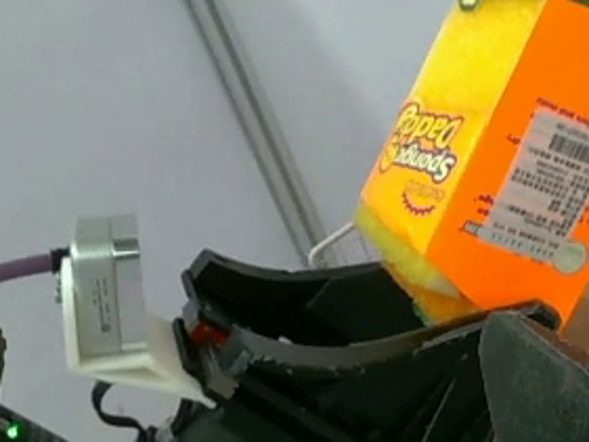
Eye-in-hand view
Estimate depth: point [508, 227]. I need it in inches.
11 inches
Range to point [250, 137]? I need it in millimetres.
887 millimetres
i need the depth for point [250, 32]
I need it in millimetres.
818 millimetres
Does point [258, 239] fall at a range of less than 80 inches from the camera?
yes
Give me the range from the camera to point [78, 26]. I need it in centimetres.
78 centimetres
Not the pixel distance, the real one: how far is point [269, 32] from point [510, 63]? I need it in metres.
0.54 metres
